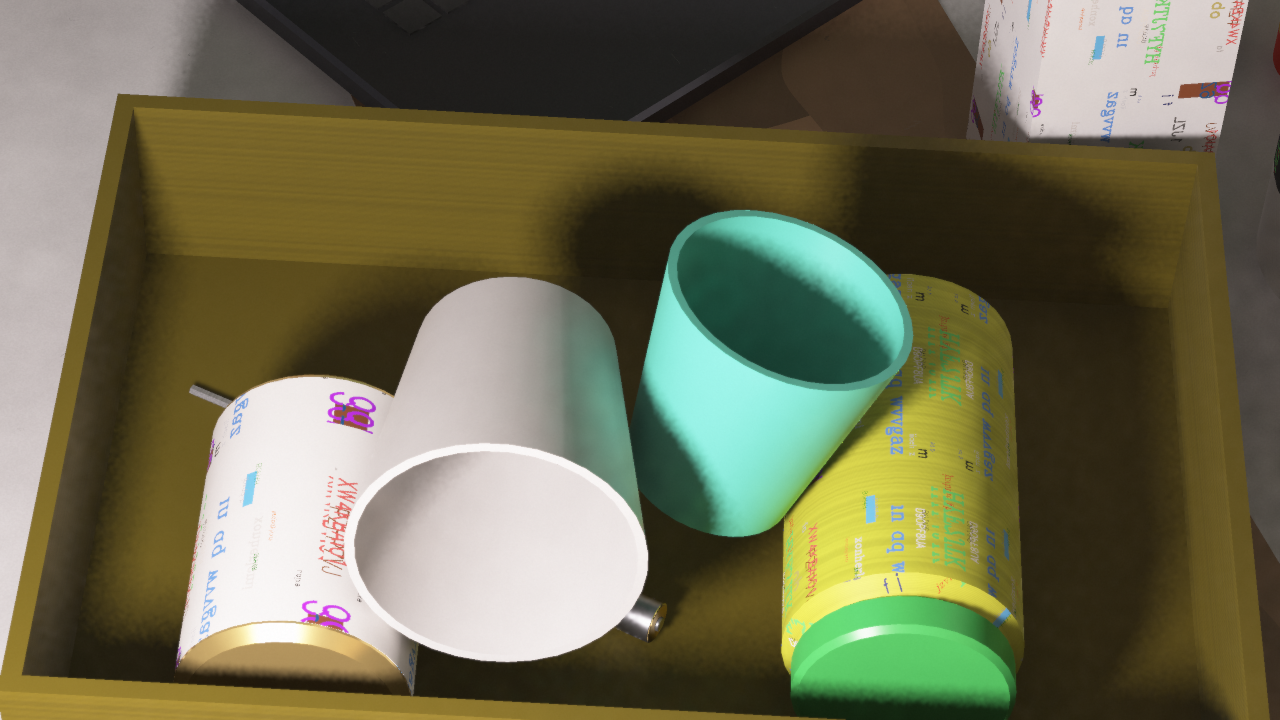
(1) Tell me the distance from the viewpoint to the cup at pixel 740,414. In inches, please. Format: JSON
Solution: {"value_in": 43.4}
(2) Range to pixel 677,49? In inches, please. Format: JSON
Solution: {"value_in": 54.1}
(3) The can at pixel 288,547 — depth? In inches, please. Format: JSON
Solution: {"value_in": 44.0}
(4) What distance separates the jar at pixel 915,535 from the camera? In inches, please. Format: JSON
Solution: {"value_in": 44.3}
(5) What's the distance from my viewpoint to pixel 612,323? In inches, please. Format: JSON
Solution: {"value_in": 50.7}
(6) What's the camera depth reading for pixel 956,494? In inches, please. Format: JSON
Solution: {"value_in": 45.0}
(7) Give me the depth of pixel 1155,310. In inches, please. Format: JSON
Solution: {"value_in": 51.3}
